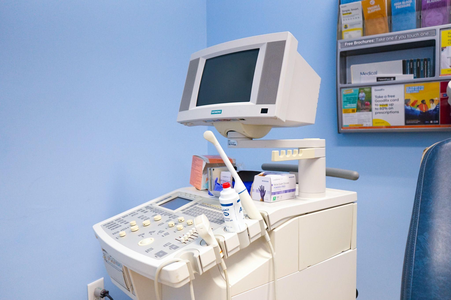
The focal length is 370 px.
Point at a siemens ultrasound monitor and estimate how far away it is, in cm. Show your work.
Position in the image: (250, 86)
Edges: (182, 95), (320, 79)
Apparent size = sqrt((320 - 182)**2 + (95 - 79)**2) = 139 px
Physical size ~ 50.3 cm
Depth = focal length * physical size / apparent size = 370 * 50.3 / 139 = 133.9 cm
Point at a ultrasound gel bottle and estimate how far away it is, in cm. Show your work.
Position in the image: (231, 209)
Edges: (225, 182), (237, 231)
Apparent size = sqrt((237 - 225)**2 + (231 - 182)**2) = 50 px
Physical size ~ 15.1 cm
Depth = focal length * physical size / apparent size = 370 * 15.1 / 50 = 111.7 cm
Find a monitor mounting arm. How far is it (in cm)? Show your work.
Position in the image: (300, 153)
Edges: (230, 131), (325, 176)
Apparent size = sqrt((325 - 230)**2 + (176 - 131)**2) = 105 px
Physical size ~ 39.1 cm
Depth = focal length * physical size / apparent size = 370 * 39.1 / 105 = 137.8 cm
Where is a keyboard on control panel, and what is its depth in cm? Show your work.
Position in the image: (163, 225)
Edges: (111, 237), (221, 211)
Apparent size = sqrt((221 - 111)**2 + (237 - 211)**2) = 113 px
Physical size ~ 38.5 cm
Depth = focal length * physical size / apparent size = 370 * 38.5 / 113 = 126.1 cm
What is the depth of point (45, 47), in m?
1.65
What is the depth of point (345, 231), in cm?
141.3
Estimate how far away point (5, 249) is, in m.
1.53
